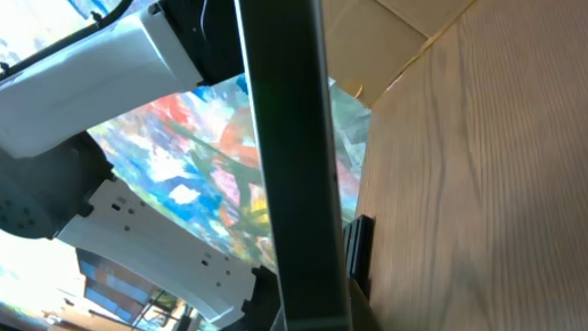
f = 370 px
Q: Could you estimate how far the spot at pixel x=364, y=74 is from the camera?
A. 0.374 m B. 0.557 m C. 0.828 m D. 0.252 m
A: C
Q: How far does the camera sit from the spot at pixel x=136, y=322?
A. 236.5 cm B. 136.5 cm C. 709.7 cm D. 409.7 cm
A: A
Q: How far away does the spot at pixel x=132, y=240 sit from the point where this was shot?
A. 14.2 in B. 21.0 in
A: A
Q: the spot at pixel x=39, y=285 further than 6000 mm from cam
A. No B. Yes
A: A
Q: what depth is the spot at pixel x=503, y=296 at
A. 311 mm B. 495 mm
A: A
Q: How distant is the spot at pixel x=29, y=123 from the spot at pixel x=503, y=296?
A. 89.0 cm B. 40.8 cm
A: B
